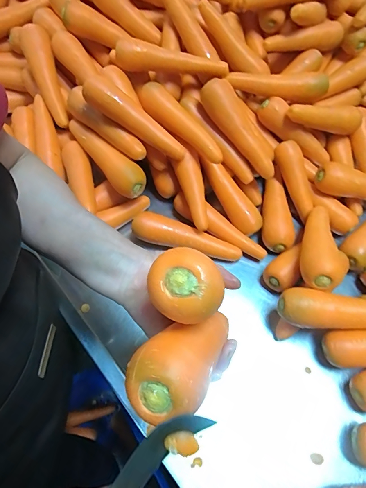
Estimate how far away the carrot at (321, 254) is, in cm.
50.1
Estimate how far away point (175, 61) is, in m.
0.541
